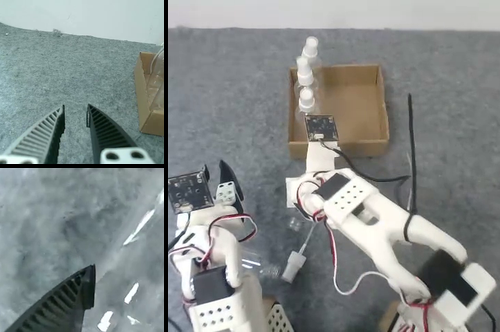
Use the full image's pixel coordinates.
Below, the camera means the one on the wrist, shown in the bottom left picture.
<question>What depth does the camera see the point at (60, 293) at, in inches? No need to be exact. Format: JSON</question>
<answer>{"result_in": 4}</answer>
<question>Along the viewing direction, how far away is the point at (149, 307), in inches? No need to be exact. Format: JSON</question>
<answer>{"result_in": 6}</answer>
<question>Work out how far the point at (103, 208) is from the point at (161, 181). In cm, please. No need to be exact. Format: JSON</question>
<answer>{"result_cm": 4}</answer>
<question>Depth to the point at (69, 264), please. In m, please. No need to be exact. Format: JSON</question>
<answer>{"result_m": 0.18}</answer>
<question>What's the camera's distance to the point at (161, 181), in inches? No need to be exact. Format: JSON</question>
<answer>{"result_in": 6}</answer>
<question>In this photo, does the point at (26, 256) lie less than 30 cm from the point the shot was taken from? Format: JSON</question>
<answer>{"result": true}</answer>
